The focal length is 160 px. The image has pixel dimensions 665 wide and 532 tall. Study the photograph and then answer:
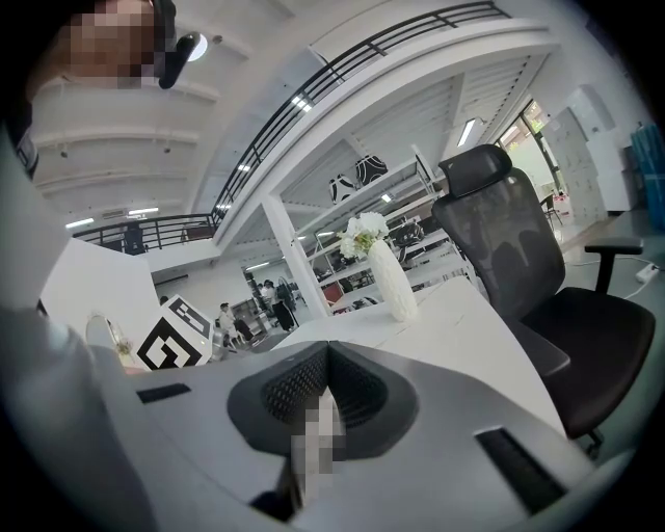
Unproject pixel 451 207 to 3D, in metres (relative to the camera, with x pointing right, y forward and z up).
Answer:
(0.448, 0.478, 0.213)

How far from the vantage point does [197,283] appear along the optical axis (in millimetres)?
3609

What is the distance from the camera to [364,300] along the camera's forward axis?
1645 millimetres

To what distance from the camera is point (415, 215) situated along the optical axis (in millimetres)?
5274

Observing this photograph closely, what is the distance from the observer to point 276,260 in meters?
5.367

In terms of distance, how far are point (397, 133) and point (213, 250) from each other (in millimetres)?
4779

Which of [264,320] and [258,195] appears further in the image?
[264,320]

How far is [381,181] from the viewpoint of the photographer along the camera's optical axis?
5.107ft

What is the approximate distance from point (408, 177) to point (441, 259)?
3.898 ft

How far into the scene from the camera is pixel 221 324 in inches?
122.77

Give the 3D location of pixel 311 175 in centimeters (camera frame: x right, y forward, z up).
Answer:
(-36.2, 267.6, 166.7)

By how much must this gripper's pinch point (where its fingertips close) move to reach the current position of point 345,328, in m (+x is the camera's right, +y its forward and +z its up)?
(0.054, 0.368, -0.151)

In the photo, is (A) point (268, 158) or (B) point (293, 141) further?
(A) point (268, 158)

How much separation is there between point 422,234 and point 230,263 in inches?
200.35

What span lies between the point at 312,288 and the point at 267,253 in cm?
346.9

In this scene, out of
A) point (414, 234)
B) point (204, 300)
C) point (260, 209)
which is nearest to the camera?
point (414, 234)

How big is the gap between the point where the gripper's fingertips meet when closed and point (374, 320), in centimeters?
37.3

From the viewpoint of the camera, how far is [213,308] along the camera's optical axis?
3.742m

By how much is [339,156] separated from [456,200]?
2.574m

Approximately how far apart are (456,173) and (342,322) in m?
0.694

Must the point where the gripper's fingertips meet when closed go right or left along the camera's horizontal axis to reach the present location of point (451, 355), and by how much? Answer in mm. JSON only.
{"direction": "right", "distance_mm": 186}

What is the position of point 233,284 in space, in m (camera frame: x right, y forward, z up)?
(-2.998, 4.360, -0.605)

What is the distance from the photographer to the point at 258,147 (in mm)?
2354

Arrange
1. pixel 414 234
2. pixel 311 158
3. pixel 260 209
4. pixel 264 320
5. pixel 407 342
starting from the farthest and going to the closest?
pixel 264 320
pixel 260 209
pixel 311 158
pixel 414 234
pixel 407 342

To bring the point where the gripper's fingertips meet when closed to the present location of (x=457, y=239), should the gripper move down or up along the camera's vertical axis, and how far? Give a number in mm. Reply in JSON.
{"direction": "up", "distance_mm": 142}

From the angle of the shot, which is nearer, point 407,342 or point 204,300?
point 407,342

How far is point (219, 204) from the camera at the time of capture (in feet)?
12.129
